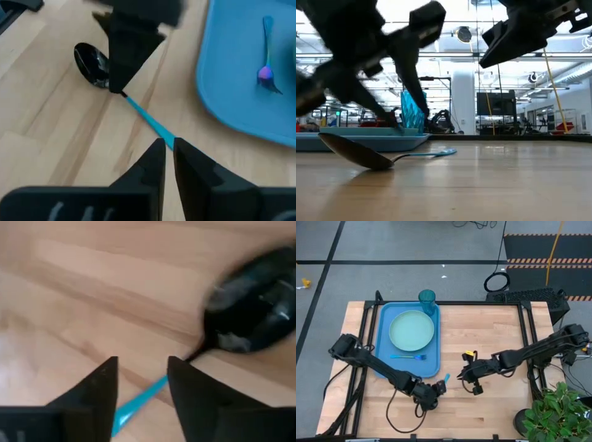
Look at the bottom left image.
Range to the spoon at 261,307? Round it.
~11 centimetres.
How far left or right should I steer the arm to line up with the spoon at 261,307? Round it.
6 centimetres right.
